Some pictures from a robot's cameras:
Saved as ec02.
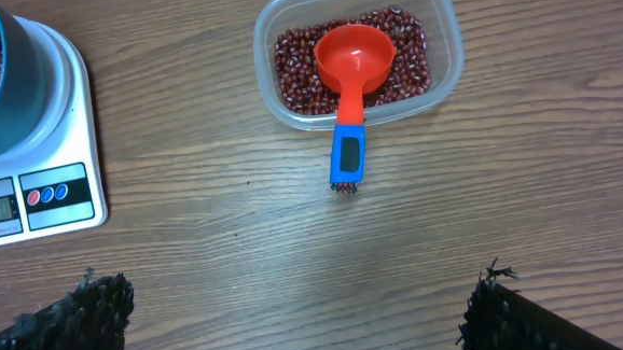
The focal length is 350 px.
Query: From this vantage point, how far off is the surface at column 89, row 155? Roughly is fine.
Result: 13 in
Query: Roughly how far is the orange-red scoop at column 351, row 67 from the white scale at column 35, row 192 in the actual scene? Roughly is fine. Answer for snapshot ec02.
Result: 13 in
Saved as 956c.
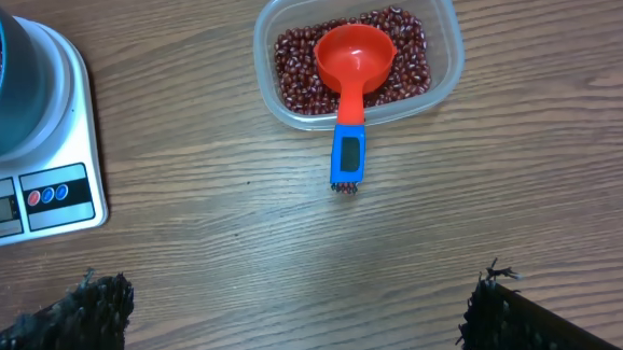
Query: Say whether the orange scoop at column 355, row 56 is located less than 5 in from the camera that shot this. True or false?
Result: False
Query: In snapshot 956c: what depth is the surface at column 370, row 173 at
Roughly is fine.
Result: 13 in
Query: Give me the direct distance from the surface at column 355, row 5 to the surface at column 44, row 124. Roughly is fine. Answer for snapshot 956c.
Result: 12 in
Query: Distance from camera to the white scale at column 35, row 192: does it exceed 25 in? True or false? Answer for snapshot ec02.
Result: False
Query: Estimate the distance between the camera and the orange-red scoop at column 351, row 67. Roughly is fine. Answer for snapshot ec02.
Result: 12 in
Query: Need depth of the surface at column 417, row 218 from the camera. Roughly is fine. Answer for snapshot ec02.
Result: 13 in
